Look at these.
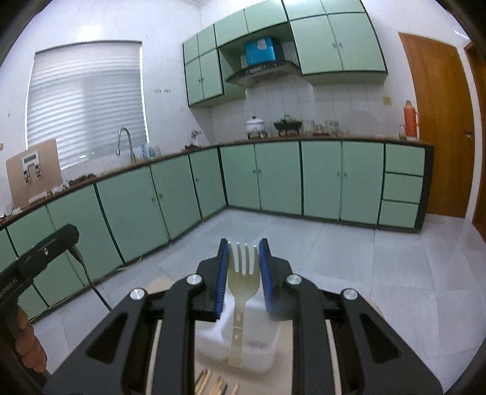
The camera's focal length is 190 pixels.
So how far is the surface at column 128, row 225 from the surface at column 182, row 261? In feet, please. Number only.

1.7

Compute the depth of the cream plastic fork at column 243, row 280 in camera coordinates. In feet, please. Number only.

0.4

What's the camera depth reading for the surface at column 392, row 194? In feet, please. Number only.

3.8

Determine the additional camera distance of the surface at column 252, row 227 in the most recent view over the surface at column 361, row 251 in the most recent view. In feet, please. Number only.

1.9

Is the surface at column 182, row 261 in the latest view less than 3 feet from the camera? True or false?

false

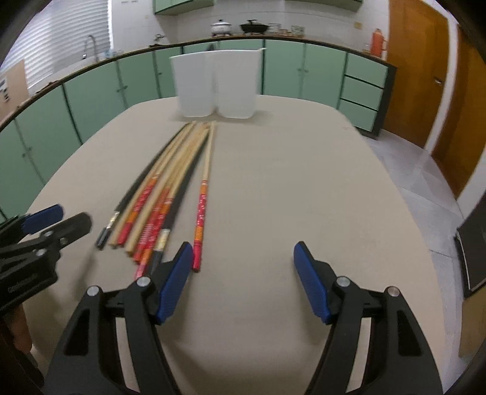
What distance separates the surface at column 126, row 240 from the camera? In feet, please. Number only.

0.4

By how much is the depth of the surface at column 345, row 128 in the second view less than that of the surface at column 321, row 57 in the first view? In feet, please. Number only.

2.8

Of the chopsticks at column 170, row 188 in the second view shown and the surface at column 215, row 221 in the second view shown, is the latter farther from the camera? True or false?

false

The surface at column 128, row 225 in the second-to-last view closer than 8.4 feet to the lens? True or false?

true

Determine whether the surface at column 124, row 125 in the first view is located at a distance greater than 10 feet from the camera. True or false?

false

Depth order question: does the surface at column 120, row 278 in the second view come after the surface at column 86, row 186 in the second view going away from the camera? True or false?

false

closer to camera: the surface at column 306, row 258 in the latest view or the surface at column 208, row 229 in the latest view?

surface at column 306, row 258 in the latest view

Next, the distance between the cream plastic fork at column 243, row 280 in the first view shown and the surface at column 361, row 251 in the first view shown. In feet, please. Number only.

4.5

